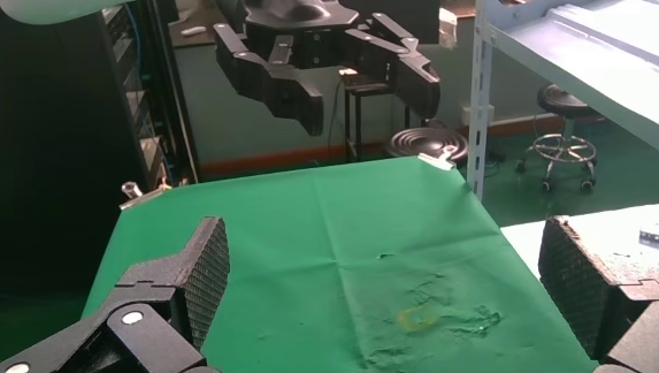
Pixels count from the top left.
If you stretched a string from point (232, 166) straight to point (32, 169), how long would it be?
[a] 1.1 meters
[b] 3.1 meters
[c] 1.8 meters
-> [a] 1.1 meters
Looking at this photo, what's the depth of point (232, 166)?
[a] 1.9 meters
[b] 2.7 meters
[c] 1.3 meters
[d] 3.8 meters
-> [b] 2.7 meters
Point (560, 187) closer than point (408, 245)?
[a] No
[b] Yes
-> [a] No
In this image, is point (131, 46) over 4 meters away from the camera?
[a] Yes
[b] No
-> [b] No
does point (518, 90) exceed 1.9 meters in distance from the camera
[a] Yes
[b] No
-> [a] Yes
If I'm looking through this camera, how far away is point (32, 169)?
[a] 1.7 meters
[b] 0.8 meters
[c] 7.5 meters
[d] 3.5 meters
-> [a] 1.7 meters
